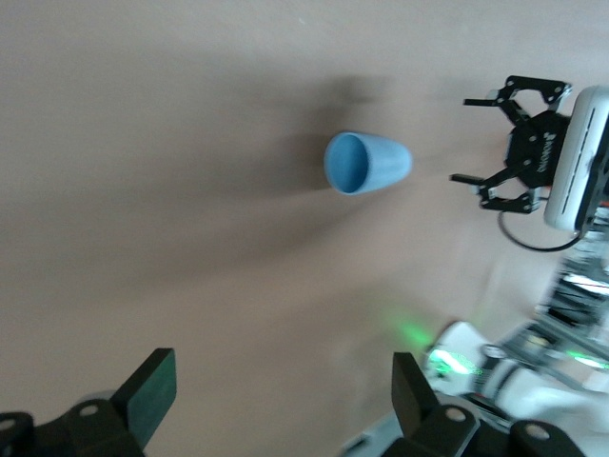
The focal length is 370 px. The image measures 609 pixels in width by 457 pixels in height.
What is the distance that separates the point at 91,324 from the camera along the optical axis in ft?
1.285

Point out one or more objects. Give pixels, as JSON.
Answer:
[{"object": "cup", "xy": [366, 164]}]

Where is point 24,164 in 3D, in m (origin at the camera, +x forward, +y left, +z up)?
(0.304, 0.236, 0.057)

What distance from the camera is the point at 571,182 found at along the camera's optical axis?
1.205ft

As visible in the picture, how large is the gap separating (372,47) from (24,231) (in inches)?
17.04

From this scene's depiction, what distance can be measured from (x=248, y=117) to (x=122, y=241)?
0.613 ft

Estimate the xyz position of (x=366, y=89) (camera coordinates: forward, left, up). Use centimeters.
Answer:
(48.8, -7.9, 18.9)

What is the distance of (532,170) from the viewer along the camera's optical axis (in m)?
0.405

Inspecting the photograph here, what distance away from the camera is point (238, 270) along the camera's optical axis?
1.576 feet

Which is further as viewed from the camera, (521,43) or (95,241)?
(521,43)

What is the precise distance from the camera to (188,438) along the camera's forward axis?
0.548 meters

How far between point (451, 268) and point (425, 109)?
0.408 metres

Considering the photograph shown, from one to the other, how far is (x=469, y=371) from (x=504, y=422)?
4.92 inches

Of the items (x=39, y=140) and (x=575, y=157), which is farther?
(x=575, y=157)

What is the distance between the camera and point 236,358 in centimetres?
54.2

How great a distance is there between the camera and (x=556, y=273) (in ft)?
4.468

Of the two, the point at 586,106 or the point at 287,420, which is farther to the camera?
the point at 287,420

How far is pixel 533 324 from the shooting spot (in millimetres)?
1445
